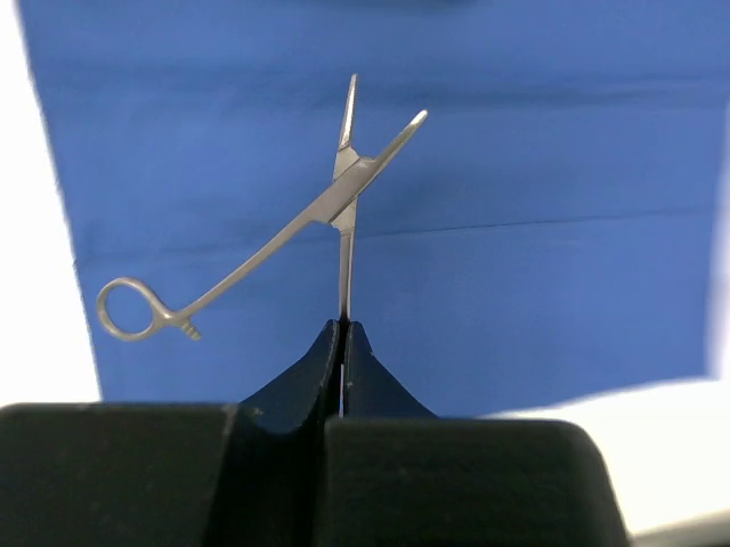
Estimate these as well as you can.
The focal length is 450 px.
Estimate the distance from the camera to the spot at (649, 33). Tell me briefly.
26.6 cm, roughly.
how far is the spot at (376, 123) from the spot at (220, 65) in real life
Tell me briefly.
~8.3 cm
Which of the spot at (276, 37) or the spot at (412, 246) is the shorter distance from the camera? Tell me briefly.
The spot at (276, 37) is nearer.
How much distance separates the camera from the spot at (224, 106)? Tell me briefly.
Close to 22.0 cm.
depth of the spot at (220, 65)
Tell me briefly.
It's roughly 21.5 cm from the lens.
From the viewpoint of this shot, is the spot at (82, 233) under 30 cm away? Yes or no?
yes
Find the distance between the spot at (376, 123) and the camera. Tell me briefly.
I'd say 24.0 cm.
